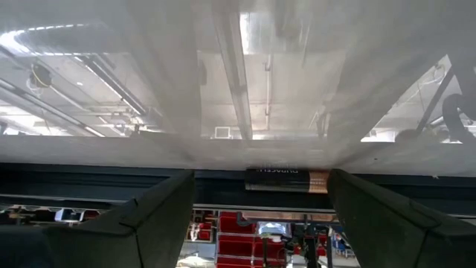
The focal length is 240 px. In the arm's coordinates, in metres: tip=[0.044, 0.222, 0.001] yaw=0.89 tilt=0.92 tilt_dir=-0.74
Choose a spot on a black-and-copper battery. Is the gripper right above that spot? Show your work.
Black-and-copper battery: at (273, 179)
Going straight down, the gripper lands at: (263, 163)
Offset right in the image ~ 0.007 m
Offset up in the image ~ -0.005 m
Image right, in the arm's axes = (cos(yaw), sin(yaw)) = (cos(0.89), sin(0.89)) = (0.629, 0.777)
Image up, in the arm's axes = (-sin(yaw), cos(yaw)) = (-0.777, 0.629)
Move = offset right * image right + offset up * image up = 0.007 * (0.629, 0.777) + (-0.005) * (-0.777, 0.629) = (0.008, 0.002) m
New position = tip + move = (0.044, 0.222) + (0.008, 0.002) = (0.052, 0.224) m
Length of the move = sqrt(0.008**2 + 0.002**2) = 0.008 m
Lined up (within 0.02 m)? 0.008 < 0.02, so yes
